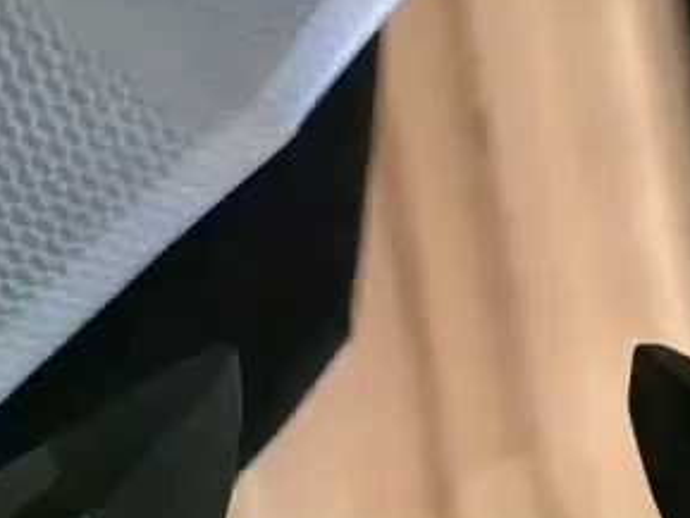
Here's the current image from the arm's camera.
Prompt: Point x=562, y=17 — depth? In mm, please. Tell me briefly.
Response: That's 341 mm.

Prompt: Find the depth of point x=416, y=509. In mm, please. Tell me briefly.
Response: It's about 288 mm away.

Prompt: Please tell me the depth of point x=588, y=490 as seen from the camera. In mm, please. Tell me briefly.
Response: I'd estimate 331 mm.

